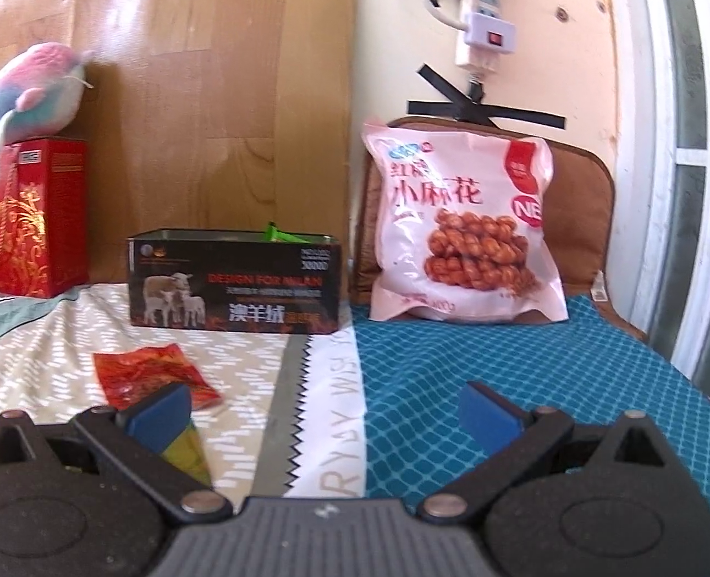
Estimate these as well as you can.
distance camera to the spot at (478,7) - 400 mm
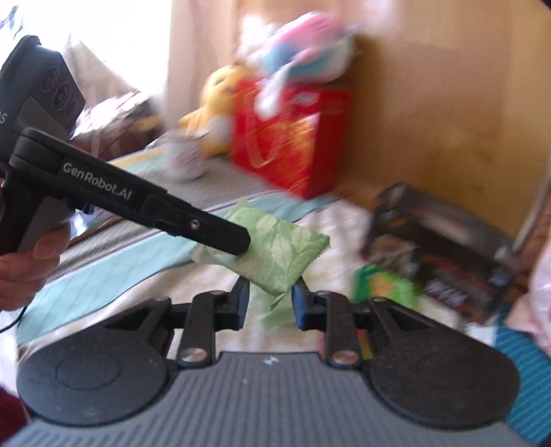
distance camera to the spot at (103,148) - 623 mm
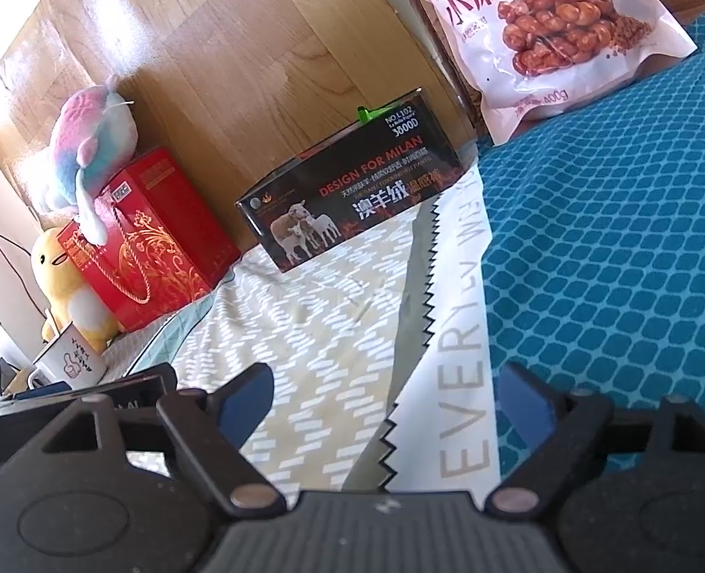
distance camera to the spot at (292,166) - 372 mm
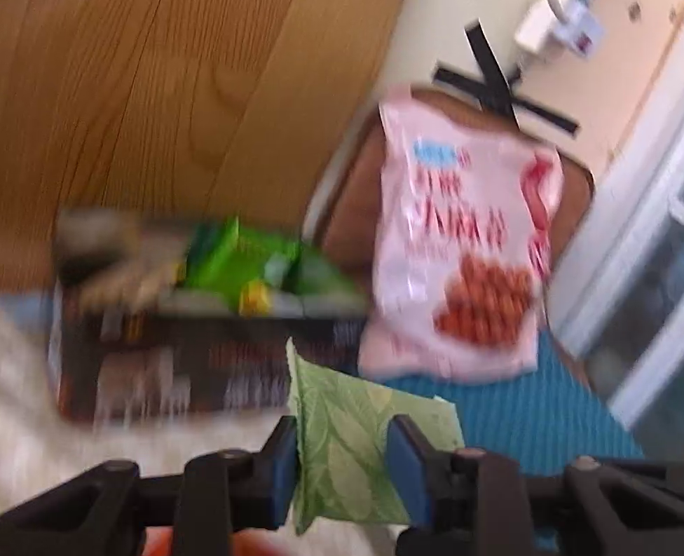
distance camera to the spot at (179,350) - 272 mm
